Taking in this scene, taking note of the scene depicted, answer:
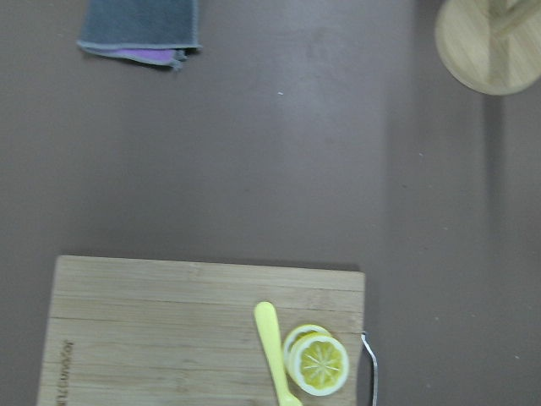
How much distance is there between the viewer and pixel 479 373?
0.436m

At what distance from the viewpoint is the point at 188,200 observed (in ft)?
1.448

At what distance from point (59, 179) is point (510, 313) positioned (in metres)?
0.532

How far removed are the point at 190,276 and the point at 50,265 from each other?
15.5 centimetres

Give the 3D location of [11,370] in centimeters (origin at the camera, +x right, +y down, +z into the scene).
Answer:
(-27.3, 17.8, 40.8)

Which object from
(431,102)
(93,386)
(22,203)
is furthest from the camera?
(431,102)

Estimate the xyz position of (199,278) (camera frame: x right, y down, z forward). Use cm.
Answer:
(-7.6, 8.2, 41.4)

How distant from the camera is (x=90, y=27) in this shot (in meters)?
0.445

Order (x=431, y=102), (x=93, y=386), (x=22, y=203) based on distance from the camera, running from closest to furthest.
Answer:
(x=93, y=386) → (x=22, y=203) → (x=431, y=102)

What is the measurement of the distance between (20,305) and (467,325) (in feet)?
1.610

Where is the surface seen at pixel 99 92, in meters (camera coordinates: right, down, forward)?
(-0.199, -0.126, 0.451)

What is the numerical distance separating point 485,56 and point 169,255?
0.441 m

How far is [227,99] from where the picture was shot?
0.458 m

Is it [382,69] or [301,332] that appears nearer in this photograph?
[301,332]

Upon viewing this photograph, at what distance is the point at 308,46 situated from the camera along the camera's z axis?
472mm

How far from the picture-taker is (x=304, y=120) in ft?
1.511

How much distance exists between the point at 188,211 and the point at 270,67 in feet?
0.644

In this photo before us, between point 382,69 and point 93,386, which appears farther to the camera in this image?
point 382,69

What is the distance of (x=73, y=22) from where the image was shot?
45.9 cm

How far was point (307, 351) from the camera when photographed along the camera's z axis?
396 mm

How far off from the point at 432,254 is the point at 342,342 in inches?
5.71

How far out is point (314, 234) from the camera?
1.458ft
